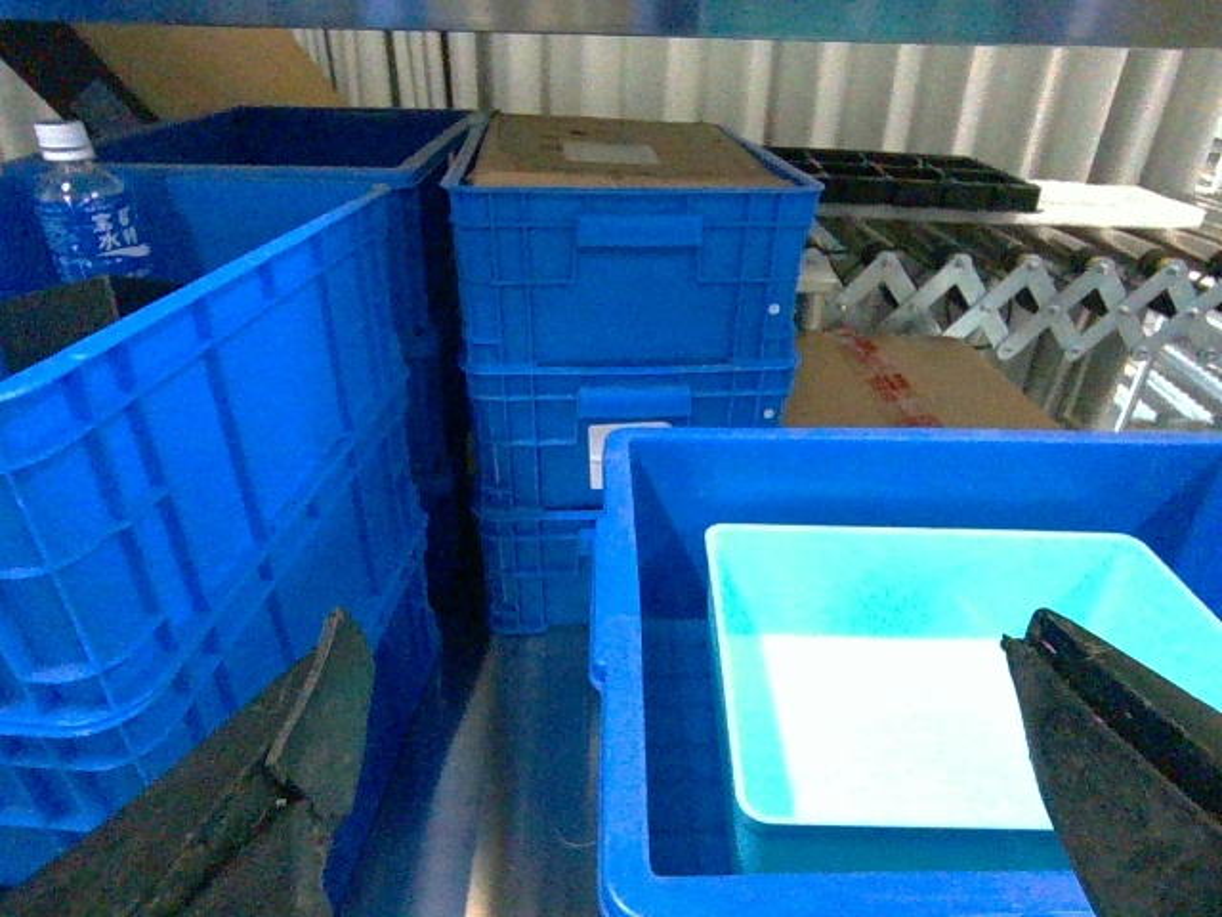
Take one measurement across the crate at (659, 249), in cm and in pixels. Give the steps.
Real size: about 29.3 cm
Edges: (457, 249), (800, 249)
Size in the image = 800 - 457 = 343 px
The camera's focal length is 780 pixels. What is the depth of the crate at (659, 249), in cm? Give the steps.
Distance from the camera = focal length * real size / size in the image = 780 * 29.3 / 343 = 66.6 cm
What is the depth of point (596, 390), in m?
0.702
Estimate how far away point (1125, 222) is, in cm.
130.4
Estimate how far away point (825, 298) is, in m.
1.157
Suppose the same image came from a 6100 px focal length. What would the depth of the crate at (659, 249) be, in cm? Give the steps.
Distance from the camera = focal length * real size / size in the image = 6100 * 29.3 / 343 = 521.1 cm
